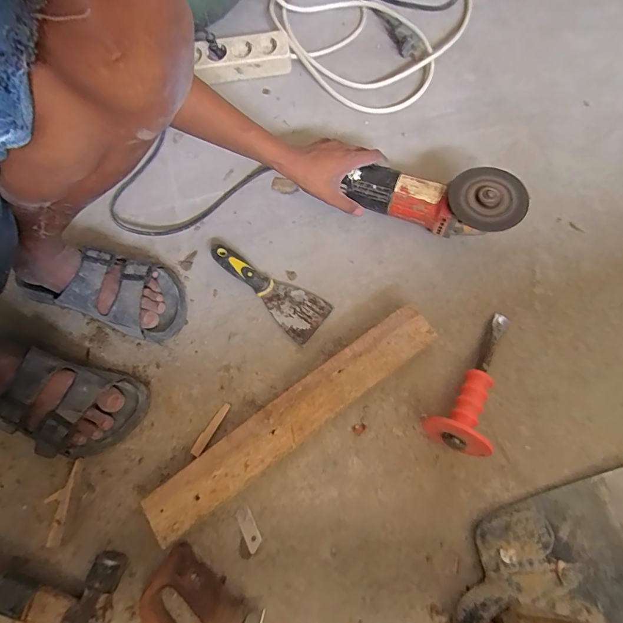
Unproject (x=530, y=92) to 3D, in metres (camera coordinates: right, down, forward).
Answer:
(0.372, -0.372, 0.626)

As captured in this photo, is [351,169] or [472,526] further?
[351,169]

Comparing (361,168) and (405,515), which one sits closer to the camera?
(405,515)

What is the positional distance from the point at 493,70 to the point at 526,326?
0.463m

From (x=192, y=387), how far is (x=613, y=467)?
53.6 cm

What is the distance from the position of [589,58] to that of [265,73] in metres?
0.569

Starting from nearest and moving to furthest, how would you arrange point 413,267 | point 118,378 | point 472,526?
point 472,526 → point 118,378 → point 413,267

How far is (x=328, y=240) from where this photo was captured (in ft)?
1.860

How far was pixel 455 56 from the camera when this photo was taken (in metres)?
0.672

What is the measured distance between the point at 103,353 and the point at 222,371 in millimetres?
174

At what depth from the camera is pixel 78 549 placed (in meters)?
0.442

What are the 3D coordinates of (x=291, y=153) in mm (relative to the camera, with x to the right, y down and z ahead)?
(-27, -211, 490)

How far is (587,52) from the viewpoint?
646mm

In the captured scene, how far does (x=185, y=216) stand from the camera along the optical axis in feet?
1.937

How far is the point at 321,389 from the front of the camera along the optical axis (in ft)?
1.499

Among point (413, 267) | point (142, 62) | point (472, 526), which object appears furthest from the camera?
point (413, 267)

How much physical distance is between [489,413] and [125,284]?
0.513 metres

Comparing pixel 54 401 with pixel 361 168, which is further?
pixel 361 168

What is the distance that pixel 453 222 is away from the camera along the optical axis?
506 millimetres

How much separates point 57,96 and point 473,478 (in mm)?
534

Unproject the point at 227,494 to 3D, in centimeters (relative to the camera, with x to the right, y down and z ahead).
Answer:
(-9.7, 21.1, 42.3)

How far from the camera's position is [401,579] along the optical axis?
42.4 cm

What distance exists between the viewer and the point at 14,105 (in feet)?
0.637
